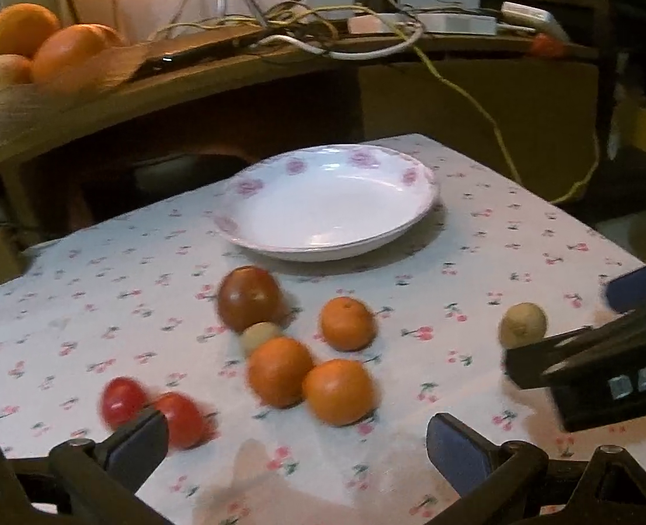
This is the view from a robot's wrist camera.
Could you tell me how far apart point (523, 170) and point (259, 359) really are? 54.3 centimeters.
which one closer to camera, point (455, 101) or point (144, 361)? Point (144, 361).
Estimate how far from the lens point (523, 170) is. 59.6 centimeters.
